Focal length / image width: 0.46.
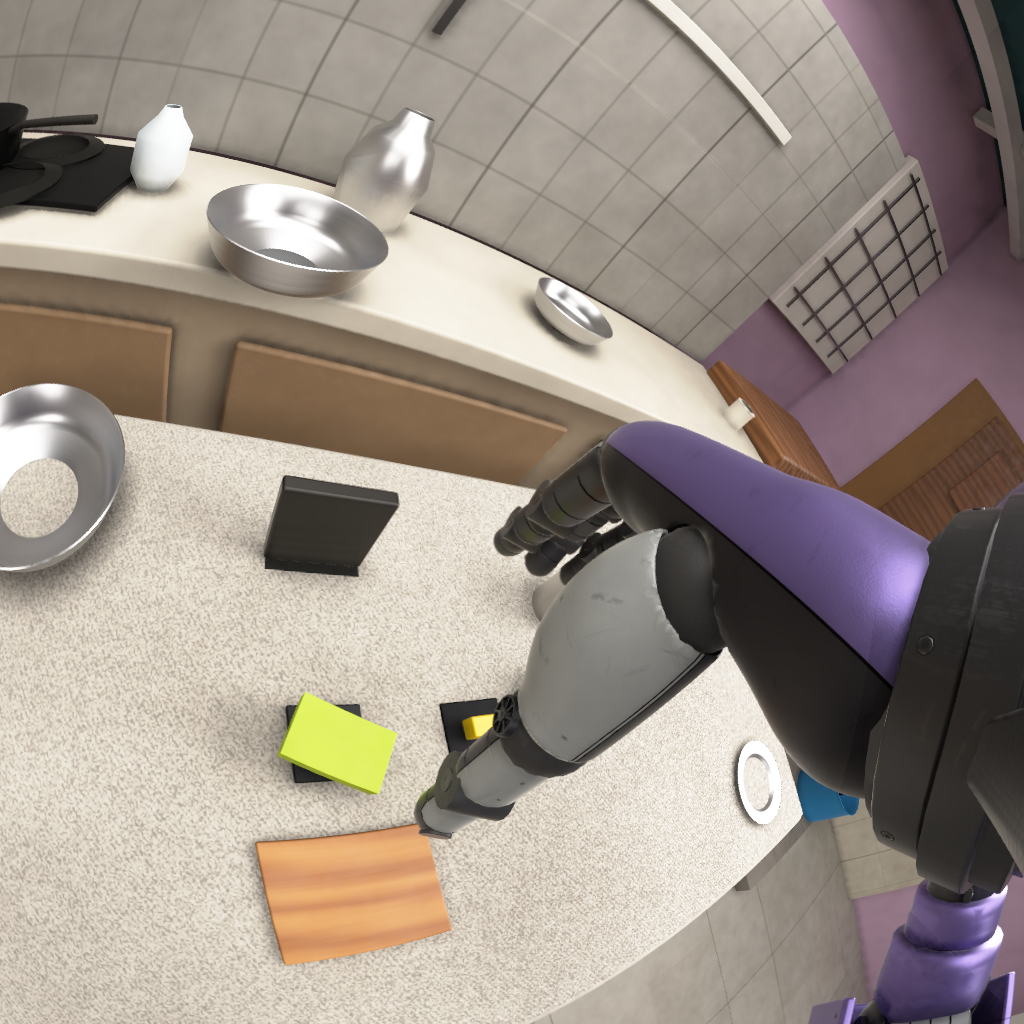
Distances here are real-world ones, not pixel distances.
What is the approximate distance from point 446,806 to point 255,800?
417 millimetres

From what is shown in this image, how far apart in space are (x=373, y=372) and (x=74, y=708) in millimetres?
789

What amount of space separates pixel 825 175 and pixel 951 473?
1.973 metres

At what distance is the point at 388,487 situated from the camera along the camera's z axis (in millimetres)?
799

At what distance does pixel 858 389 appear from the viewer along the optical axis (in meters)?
2.632

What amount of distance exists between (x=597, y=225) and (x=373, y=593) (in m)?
1.284

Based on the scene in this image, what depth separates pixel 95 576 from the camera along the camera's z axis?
429 mm

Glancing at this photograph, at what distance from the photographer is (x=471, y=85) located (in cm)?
82.8

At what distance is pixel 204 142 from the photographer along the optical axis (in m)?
0.740

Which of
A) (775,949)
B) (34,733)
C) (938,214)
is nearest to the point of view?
(34,733)

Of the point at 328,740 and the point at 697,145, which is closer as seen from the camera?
the point at 328,740

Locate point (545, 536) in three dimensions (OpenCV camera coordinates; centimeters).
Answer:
(2.1, 1.6, 29.9)

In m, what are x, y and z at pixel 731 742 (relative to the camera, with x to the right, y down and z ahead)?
(0.518, 0.544, 0.928)

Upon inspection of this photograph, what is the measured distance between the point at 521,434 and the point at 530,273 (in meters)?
0.548

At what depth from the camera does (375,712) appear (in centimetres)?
57.0

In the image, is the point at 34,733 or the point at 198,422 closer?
the point at 34,733

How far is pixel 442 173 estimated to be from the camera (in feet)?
3.400

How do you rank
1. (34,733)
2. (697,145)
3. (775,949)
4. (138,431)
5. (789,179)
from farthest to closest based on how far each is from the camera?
(775,949)
(789,179)
(697,145)
(138,431)
(34,733)

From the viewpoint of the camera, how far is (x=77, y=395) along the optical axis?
45.7 cm

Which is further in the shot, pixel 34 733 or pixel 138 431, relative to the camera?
pixel 138 431

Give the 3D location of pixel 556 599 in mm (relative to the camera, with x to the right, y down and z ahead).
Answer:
(14, 28, 149)

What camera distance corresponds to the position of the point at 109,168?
0.508m

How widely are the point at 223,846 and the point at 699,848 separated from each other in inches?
32.57
